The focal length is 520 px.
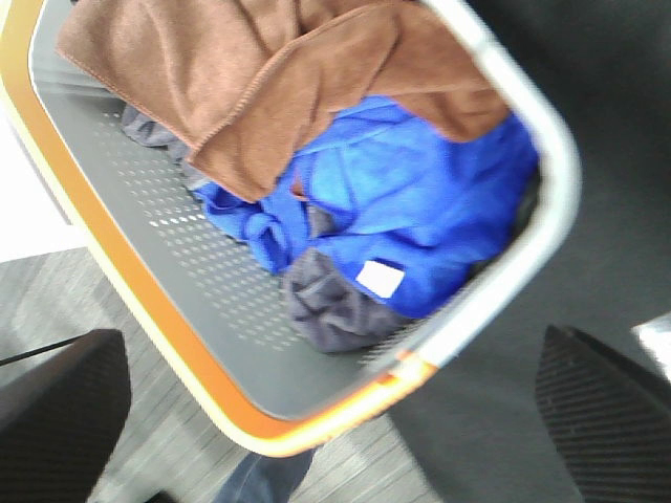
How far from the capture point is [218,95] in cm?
37.6

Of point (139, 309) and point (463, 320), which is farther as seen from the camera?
point (139, 309)

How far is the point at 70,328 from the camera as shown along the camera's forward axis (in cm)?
200.0

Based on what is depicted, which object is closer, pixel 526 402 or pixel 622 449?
pixel 622 449

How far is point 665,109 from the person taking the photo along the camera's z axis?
34.3 cm

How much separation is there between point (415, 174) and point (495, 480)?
0.903ft

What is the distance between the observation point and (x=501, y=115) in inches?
13.47

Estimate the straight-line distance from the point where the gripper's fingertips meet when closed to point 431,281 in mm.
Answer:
239

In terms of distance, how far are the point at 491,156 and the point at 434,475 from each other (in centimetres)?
29.5

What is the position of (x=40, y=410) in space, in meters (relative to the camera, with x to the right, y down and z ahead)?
(-0.048, 0.030, 0.086)

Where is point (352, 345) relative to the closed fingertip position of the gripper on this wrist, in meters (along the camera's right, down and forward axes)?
(0.014, 0.053, 0.255)

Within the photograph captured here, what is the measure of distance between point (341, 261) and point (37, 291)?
6.761 ft

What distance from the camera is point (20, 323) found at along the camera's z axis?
2170 millimetres

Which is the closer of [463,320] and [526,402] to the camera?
[463,320]

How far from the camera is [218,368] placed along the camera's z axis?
338 mm

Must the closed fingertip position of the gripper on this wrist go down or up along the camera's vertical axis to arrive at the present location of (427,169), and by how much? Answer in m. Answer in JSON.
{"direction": "up", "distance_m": 0.072}

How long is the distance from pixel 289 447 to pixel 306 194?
0.194 m

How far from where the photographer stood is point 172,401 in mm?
1816

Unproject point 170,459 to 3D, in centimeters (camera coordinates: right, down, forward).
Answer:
(-58.4, 82.8, 187.1)

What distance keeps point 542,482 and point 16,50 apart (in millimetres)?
535

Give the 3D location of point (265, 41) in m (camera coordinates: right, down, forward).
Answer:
(-0.048, -0.133, 0.368)

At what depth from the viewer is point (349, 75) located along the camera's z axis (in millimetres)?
372

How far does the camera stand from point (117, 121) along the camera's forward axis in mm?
451

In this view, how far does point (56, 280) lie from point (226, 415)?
1949 millimetres

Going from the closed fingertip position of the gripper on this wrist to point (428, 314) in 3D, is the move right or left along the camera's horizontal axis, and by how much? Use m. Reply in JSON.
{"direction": "right", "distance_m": 0.064}

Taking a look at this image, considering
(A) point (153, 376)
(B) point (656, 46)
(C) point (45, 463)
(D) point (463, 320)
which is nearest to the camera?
(C) point (45, 463)

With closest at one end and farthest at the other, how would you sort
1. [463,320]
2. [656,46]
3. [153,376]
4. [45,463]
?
1. [45,463]
2. [463,320]
3. [656,46]
4. [153,376]
